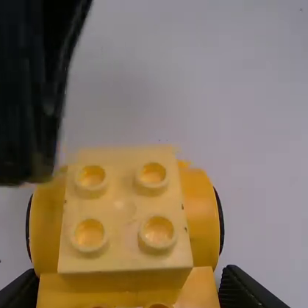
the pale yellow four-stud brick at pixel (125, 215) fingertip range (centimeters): 3.4
